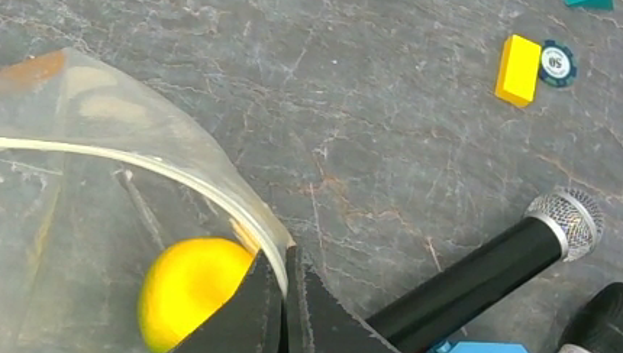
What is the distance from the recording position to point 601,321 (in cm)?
41.0

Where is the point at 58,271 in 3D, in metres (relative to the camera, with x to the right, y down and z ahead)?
(-0.139, 0.052, 0.339)

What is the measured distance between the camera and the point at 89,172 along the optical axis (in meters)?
0.351

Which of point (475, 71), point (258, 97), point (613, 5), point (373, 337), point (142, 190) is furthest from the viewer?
point (613, 5)

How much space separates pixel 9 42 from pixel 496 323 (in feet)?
1.190

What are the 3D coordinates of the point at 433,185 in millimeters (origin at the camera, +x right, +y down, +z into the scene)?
(85, 7, 440)

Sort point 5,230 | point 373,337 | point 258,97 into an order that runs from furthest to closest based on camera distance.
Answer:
point 258,97 > point 5,230 > point 373,337

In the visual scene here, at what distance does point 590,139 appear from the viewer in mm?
492

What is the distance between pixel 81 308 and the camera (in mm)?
341

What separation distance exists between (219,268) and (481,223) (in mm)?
206

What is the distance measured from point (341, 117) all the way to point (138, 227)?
0.519ft

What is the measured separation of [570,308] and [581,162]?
0.372 feet

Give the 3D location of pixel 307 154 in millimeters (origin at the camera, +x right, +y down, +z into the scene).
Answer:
(-3, -15, 418)

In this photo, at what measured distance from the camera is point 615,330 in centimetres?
40.6

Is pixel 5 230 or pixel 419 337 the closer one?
pixel 5 230

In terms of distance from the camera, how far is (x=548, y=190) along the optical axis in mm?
467

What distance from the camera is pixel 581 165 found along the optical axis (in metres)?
0.483

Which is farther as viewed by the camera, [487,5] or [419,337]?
[487,5]

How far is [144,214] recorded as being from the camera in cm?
35.9

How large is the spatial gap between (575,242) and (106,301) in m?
0.303

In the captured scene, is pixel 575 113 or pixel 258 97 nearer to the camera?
pixel 258 97

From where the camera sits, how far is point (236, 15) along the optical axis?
0.432m

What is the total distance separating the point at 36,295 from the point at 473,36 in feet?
1.172
